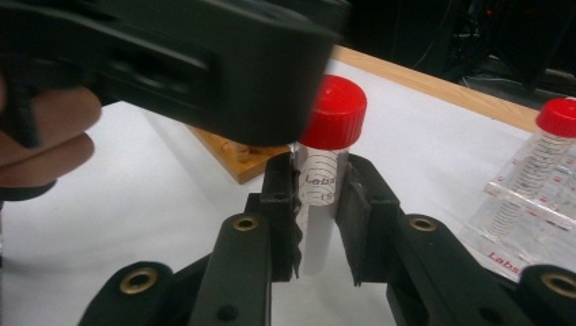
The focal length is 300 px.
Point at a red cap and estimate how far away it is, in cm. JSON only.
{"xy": [333, 113], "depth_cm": 6.3}
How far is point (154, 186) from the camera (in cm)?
31.0
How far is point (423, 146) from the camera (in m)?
0.330
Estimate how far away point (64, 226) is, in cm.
27.7
